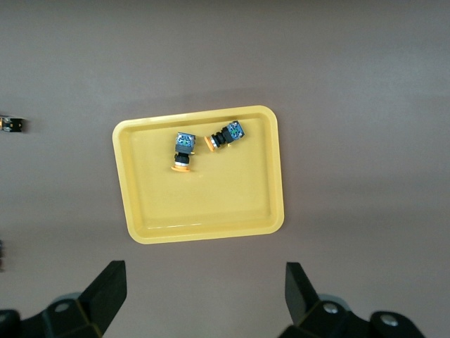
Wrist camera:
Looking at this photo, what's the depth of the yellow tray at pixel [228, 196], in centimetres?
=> 59.0 centimetres
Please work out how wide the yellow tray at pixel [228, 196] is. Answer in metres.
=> 0.331 metres
